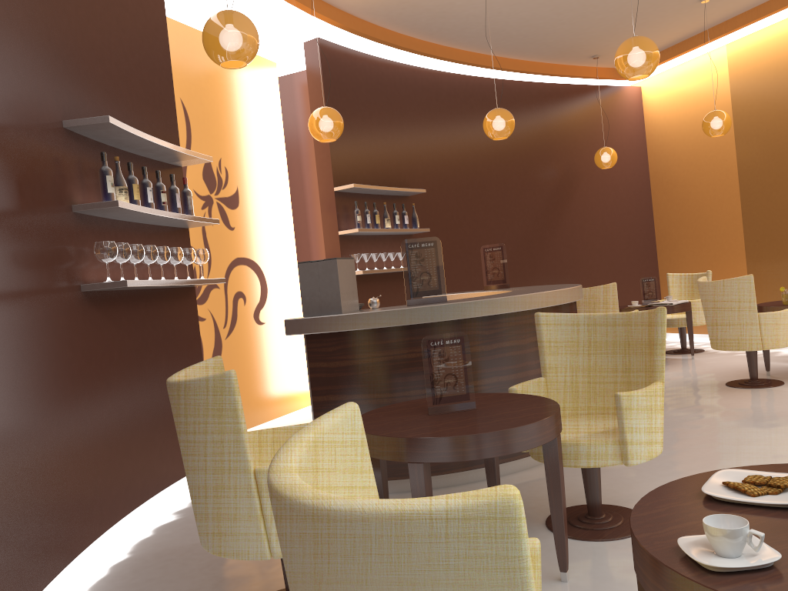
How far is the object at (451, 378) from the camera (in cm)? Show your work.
Edges: (444, 334), (452, 411)
Real size: about 33.0 cm
Size in pixels = sqrt((452 - 444)^2 + (411 - 334)^2) = 77 px
Focal length: about 680 px
Depth = focal length * real size / size in pixels = 680 * 33.0 / 77 = 291.4 cm
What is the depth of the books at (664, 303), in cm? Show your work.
Edges: (643, 303), (688, 302)
Real size: about 52.9 cm
Size in pixels = sqrt((688 - 643)^2 + (303 - 302)^2) = 45 px
Depth = focal length * real size / size in pixels = 680 * 52.9 / 45 = 799.4 cm
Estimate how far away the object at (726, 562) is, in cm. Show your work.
Edges: (683, 551), (778, 551)
Real size: about 17.6 cm
Size in pixels = 778 - 683 = 95 px
Depth = focal length * real size / size in pixels = 680 * 17.6 / 95 = 126.0 cm
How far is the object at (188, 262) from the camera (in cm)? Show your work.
Edges: (189, 247), (189, 279)
Real size: about 21.7 cm
Size in pixels = 279 - 247 = 32 px
Depth = focal length * real size / size in pixels = 680 * 21.7 / 32 = 461.1 cm
